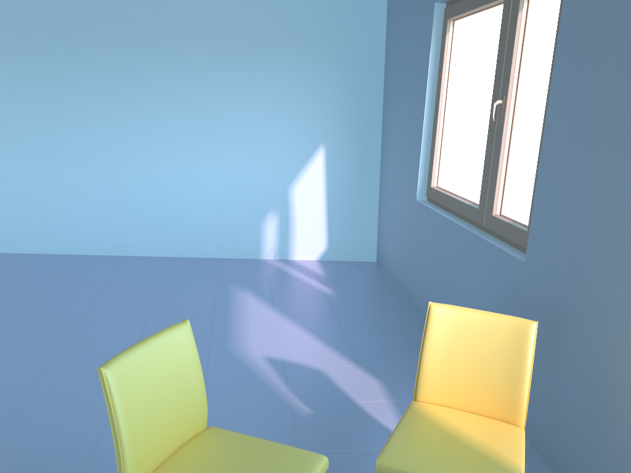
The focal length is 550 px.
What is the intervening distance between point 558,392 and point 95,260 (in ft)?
11.8

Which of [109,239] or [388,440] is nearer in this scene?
[388,440]

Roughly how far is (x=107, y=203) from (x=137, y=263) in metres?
0.57

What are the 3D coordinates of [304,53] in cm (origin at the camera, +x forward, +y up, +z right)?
(451, 151, -9)

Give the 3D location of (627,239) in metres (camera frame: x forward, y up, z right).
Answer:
(1.72, -0.01, 0.98)

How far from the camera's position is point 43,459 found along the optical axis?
2.02 m

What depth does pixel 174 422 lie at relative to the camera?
1.50 metres

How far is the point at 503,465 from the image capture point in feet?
4.95

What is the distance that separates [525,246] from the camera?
2429mm

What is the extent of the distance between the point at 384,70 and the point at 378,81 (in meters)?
0.11

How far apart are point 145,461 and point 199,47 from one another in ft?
12.1

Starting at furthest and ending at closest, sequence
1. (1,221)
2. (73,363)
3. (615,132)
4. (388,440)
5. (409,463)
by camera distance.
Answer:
1. (1,221)
2. (73,363)
3. (615,132)
4. (388,440)
5. (409,463)

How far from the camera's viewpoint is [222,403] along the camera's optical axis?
2452mm

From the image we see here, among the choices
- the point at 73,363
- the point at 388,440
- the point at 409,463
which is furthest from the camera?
the point at 73,363

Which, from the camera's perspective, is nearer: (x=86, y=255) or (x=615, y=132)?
(x=615, y=132)

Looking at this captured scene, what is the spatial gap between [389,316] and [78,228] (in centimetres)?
268

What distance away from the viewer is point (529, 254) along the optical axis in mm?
2290

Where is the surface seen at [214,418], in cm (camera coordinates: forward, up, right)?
(233, -78, -43)

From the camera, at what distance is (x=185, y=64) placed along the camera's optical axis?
4384 millimetres

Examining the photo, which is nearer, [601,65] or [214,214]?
[601,65]

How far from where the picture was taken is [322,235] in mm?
4695

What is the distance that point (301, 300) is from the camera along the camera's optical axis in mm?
3760

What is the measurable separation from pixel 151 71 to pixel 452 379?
358 centimetres
